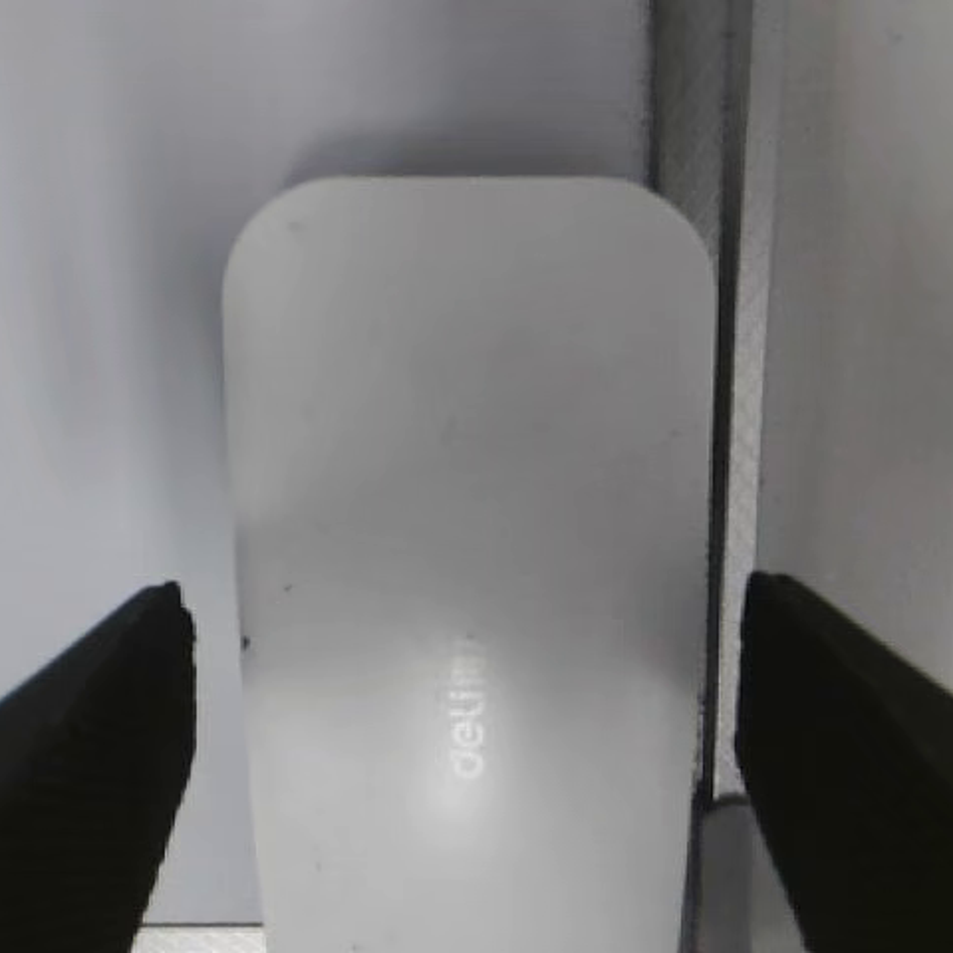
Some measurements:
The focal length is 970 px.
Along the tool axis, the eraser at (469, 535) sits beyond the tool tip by 0.6 in.
